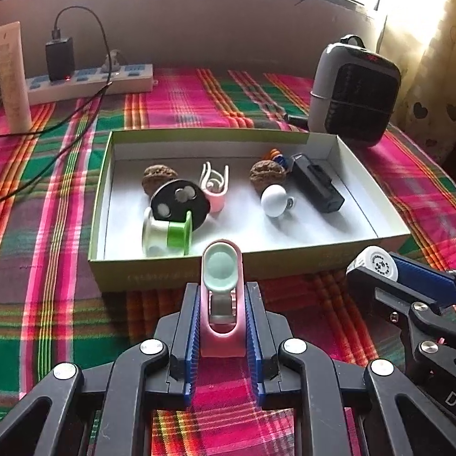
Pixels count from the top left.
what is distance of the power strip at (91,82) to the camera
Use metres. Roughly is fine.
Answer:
0.36m
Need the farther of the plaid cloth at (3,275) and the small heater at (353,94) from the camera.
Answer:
the small heater
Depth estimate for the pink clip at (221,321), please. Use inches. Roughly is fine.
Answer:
4in
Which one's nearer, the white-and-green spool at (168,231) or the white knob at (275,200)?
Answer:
the white-and-green spool
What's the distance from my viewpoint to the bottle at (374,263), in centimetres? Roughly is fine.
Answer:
14cm
